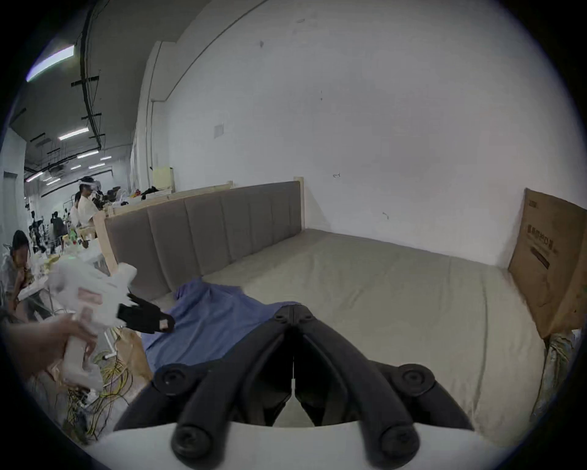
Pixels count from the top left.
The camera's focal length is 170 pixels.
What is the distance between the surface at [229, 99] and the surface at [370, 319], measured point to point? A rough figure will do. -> 214 cm
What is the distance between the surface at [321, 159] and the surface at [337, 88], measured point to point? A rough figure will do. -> 51 cm
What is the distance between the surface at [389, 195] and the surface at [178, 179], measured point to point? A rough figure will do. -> 338 cm
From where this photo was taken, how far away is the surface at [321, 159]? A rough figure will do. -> The depth is 108 cm.
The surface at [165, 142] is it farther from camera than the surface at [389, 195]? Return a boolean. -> True
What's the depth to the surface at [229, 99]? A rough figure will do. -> Maybe 140 cm.
